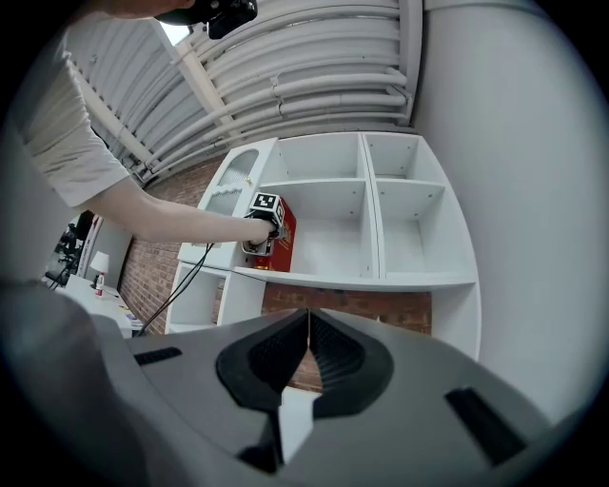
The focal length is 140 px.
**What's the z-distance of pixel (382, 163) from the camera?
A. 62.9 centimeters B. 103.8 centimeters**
A.

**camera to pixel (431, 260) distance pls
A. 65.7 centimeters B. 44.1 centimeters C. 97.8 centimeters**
B.

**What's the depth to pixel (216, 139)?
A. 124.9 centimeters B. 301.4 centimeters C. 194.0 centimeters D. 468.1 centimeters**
A.

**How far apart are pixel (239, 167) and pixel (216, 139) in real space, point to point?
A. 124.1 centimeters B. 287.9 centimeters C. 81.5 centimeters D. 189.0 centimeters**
A.

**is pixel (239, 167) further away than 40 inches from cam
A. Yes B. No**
B.

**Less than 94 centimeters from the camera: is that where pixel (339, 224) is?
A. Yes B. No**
A.

